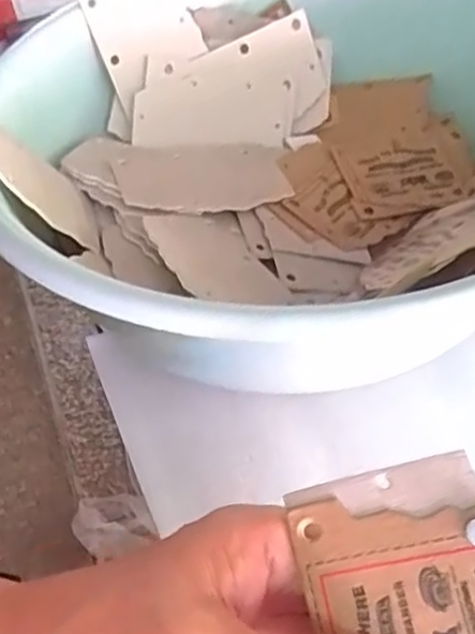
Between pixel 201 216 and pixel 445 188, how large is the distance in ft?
0.437

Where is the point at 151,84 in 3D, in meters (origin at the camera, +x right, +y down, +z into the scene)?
(-0.051, -0.126, 0.408)

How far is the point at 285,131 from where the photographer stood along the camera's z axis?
16.22 inches

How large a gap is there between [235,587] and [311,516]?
0.029 meters

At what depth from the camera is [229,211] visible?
0.348 meters

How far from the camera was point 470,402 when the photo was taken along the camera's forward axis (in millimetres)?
310

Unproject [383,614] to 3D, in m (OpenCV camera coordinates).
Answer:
(0.038, 0.078, 0.169)

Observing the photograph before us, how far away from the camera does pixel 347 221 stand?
36.2 centimetres

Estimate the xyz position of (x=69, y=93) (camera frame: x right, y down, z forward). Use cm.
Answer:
(-9.7, -12.1, 40.1)

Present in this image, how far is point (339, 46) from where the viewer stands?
0.446m

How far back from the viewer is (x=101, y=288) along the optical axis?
243 mm

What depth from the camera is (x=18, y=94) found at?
0.381m

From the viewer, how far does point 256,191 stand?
1.160ft

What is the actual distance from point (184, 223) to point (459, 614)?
0.228 meters

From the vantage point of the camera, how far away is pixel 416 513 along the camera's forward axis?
0.173 meters
